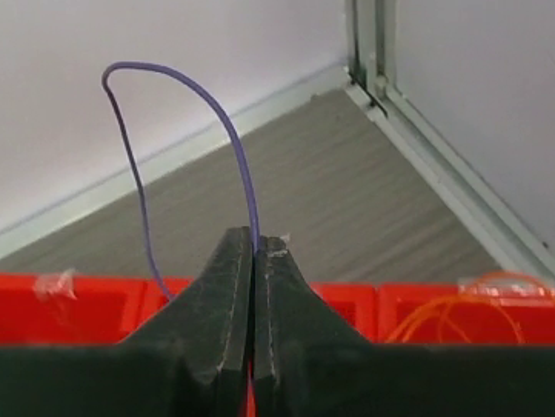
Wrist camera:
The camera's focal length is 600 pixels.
please estimate depth for the spot at column 402, row 88
Measure in centimeters. Roughly is fine.
=> Around 50cm
Camera distance of the spot at column 383, row 39 (centimeters)? Roughly is fine.
=> Around 48cm
Which is the more distant of the spot at column 0, row 305 and the spot at column 331, row 148?
=> The spot at column 331, row 148
Tell me the distance between the spot at column 79, row 48 and the spot at column 305, row 193. Measure in centimeters. Roughly is fine.
=> Around 18cm
Which of the spot at column 79, row 48 or the spot at column 111, row 136 is the shorter distance from the camera?
=> The spot at column 79, row 48
the camera and the spot at column 305, row 193 more than 60cm apart? Answer yes or no.
=> No
